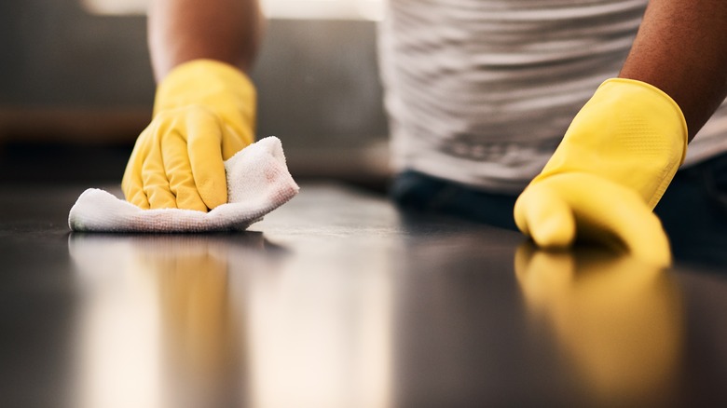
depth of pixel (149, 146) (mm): 1299
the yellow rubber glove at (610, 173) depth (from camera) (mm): 1112
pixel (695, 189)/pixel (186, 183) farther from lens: pixel (695, 189)
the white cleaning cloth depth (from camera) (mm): 1134
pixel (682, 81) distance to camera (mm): 1138
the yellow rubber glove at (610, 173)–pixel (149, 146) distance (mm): 515
